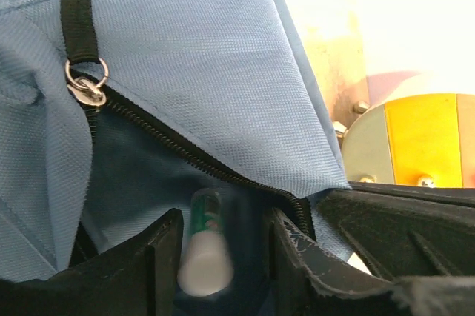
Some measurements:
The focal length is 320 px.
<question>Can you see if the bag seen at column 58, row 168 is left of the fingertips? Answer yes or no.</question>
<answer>yes</answer>
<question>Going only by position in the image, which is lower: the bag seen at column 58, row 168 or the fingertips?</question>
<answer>the fingertips</answer>
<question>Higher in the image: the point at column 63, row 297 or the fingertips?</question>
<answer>the fingertips</answer>
